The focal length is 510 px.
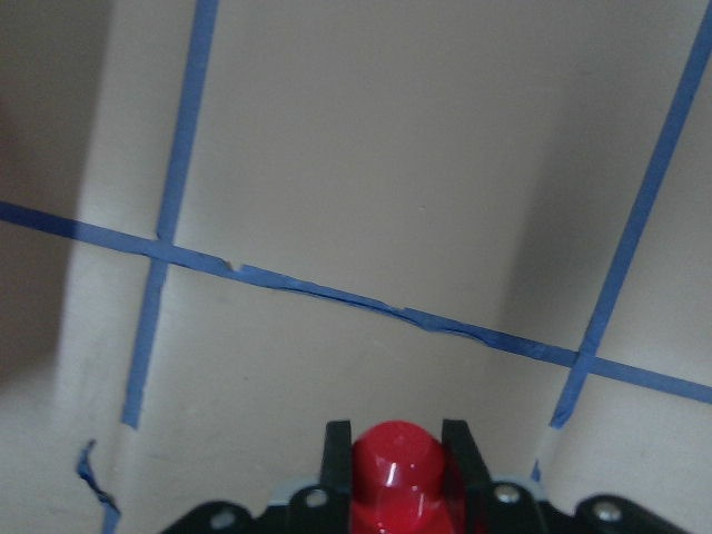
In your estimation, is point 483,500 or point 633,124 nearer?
point 483,500

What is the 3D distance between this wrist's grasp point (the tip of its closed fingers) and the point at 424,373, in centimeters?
12.9

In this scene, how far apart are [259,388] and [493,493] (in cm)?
19.4

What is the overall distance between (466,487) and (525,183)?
0.592ft

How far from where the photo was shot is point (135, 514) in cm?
30.2

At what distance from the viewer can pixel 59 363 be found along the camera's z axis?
279 millimetres

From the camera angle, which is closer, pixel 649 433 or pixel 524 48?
pixel 524 48

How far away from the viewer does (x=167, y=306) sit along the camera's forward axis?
0.898 ft

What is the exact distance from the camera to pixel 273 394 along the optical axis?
0.287 meters

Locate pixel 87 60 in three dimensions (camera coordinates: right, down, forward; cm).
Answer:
(-13.1, -9.7, 24.4)

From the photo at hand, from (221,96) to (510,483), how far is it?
21.3cm

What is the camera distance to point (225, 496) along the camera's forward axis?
0.988ft

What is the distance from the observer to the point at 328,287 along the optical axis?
0.273 meters

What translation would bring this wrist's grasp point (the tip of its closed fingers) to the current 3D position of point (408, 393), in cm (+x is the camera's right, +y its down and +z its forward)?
(1.5, 1.3, 12.9)

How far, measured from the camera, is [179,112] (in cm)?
25.1

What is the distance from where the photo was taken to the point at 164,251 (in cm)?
26.7

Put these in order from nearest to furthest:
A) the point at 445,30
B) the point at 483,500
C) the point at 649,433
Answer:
the point at 483,500, the point at 445,30, the point at 649,433

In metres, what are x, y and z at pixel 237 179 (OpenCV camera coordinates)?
(-0.063, -0.042, 0.259)

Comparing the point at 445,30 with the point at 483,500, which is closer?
the point at 483,500

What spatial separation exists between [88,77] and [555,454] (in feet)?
1.054

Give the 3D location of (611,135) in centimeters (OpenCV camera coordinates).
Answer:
(12.5, -6.5, 25.8)

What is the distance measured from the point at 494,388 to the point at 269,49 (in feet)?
0.702

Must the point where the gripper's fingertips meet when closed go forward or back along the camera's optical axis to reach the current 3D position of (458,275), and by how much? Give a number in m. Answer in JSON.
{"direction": "forward", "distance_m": 0.114}

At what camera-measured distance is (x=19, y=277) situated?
0.268m

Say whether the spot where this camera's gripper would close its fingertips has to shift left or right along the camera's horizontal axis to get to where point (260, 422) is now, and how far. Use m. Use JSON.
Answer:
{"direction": "left", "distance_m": 0.068}

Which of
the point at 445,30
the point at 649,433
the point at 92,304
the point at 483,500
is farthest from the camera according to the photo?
the point at 649,433

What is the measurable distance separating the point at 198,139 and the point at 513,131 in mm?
156
